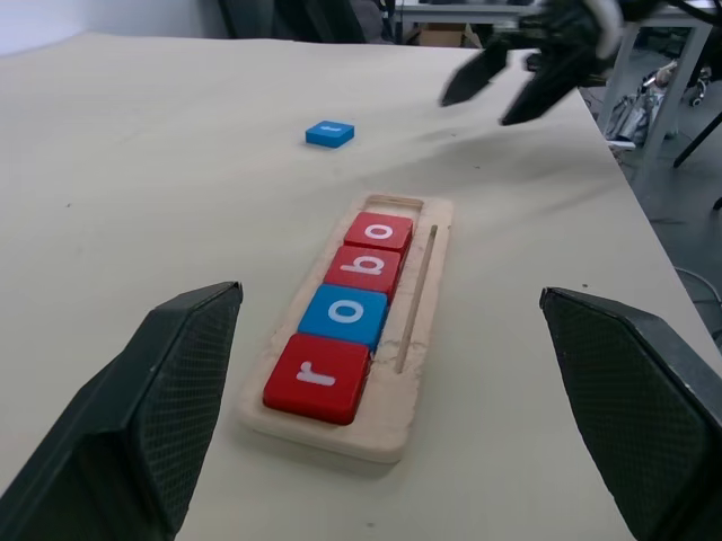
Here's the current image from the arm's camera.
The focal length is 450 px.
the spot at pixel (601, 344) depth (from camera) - 3.1 inches
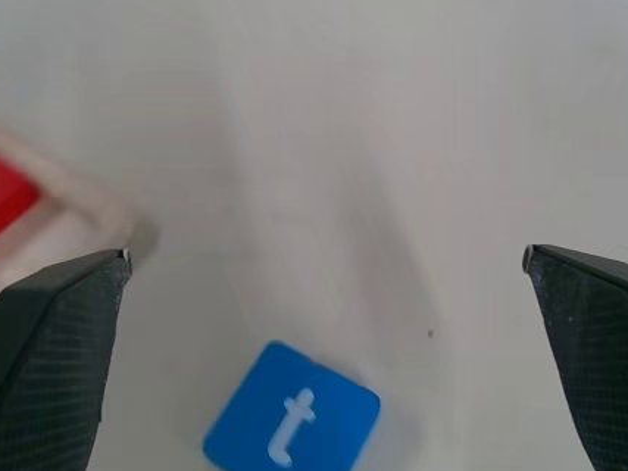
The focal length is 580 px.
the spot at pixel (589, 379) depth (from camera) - 3.3 inches
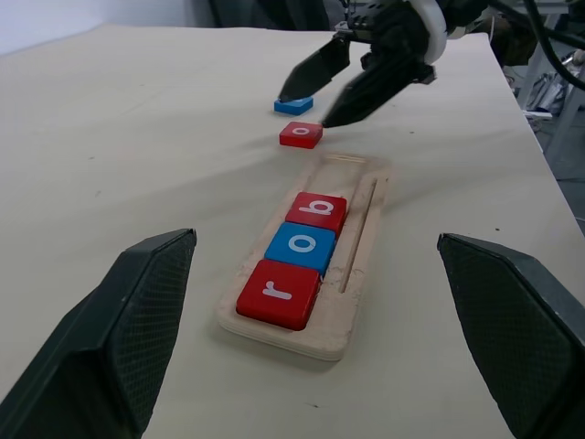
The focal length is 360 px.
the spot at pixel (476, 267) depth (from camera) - 3.3 inches
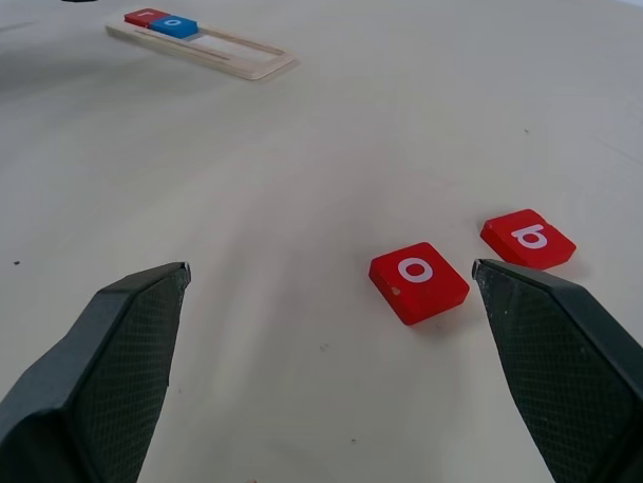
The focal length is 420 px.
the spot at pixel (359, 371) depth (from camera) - 6.1 inches
